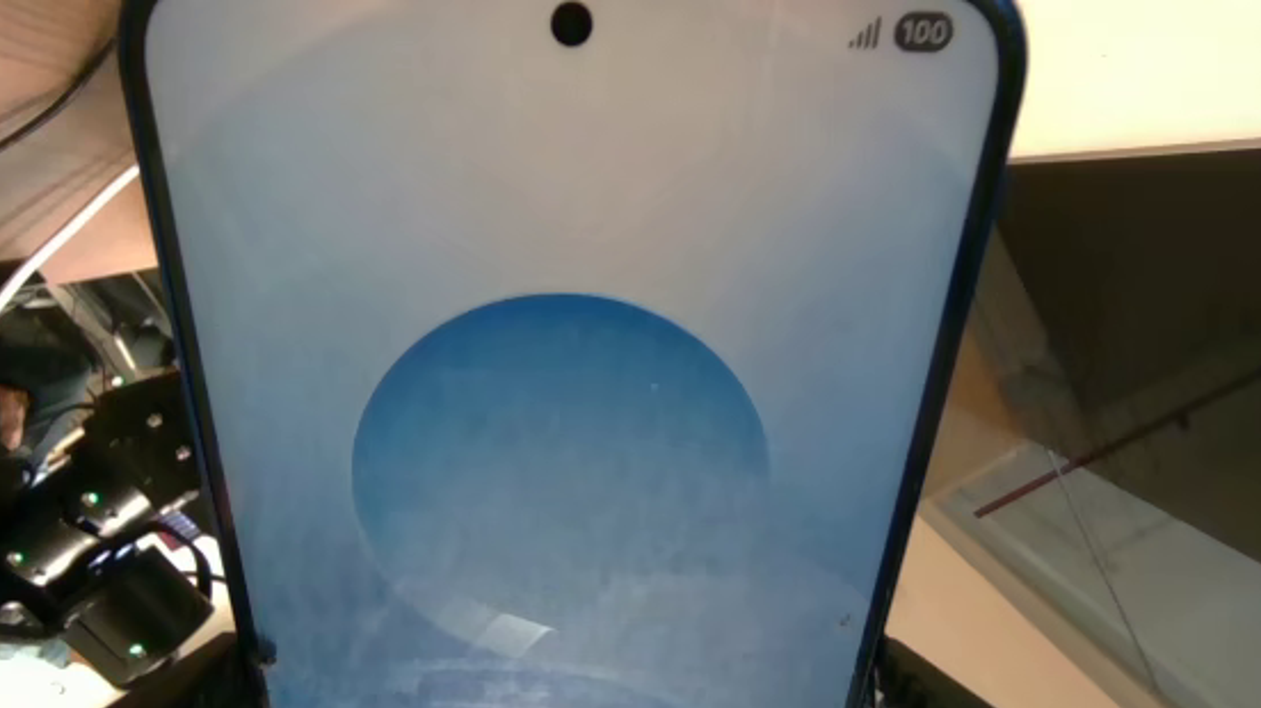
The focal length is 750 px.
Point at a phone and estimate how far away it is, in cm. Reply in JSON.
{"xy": [572, 236], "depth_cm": 7.0}
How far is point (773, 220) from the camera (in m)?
0.069
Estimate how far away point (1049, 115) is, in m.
0.561
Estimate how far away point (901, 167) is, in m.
0.067
